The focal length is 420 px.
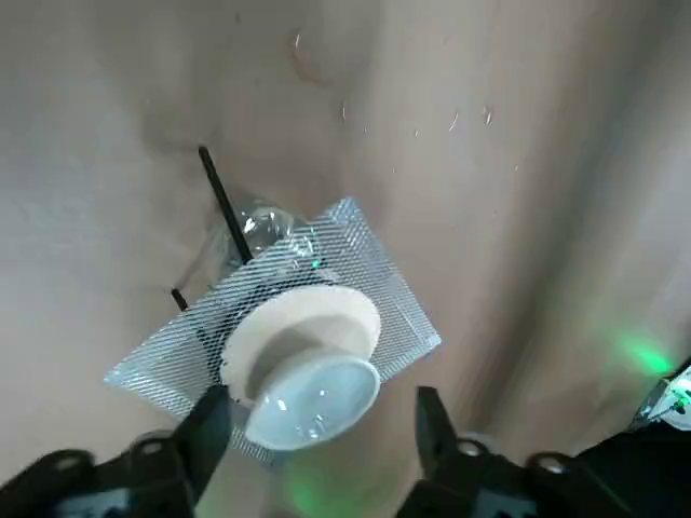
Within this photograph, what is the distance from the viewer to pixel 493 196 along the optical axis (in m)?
0.394

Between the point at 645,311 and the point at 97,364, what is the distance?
2.579 ft

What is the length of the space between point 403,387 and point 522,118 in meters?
0.321

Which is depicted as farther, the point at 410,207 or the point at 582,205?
the point at 582,205

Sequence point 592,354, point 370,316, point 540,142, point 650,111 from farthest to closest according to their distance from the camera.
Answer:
point 592,354, point 650,111, point 540,142, point 370,316

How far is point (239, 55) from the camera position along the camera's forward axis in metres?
0.242

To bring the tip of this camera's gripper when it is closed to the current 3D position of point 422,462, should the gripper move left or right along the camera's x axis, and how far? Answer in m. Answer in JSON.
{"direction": "right", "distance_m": 0.031}

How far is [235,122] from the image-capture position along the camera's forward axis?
0.856ft

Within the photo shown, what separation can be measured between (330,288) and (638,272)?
0.601m

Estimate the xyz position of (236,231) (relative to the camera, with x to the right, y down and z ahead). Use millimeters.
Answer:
(-56, -17, 213)

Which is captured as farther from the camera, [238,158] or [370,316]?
[238,158]

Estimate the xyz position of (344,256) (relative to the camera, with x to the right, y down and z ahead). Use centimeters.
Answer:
(-0.1, -0.4, 18.7)

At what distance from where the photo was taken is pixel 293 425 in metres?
0.188

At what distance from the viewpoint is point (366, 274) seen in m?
0.198

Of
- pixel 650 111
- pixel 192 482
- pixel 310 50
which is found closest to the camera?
pixel 192 482

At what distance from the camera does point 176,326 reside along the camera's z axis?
173 mm

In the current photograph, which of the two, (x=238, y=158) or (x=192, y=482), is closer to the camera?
(x=192, y=482)

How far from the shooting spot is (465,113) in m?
0.330

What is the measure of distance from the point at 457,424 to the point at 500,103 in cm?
46.6

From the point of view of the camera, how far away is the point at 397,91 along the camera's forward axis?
29.6 cm

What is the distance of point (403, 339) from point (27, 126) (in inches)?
9.08

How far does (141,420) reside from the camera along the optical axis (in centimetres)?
35.7

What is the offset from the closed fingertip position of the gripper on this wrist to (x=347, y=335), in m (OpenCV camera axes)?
(0.008, -0.015, 0.060)

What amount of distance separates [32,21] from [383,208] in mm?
243

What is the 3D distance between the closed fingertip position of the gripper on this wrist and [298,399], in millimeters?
29

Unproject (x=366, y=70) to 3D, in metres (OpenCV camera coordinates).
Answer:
(0.013, -0.130, 0.278)

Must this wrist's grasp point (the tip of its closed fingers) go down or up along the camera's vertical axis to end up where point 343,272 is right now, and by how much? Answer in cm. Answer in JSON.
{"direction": "up", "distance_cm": 4.7}
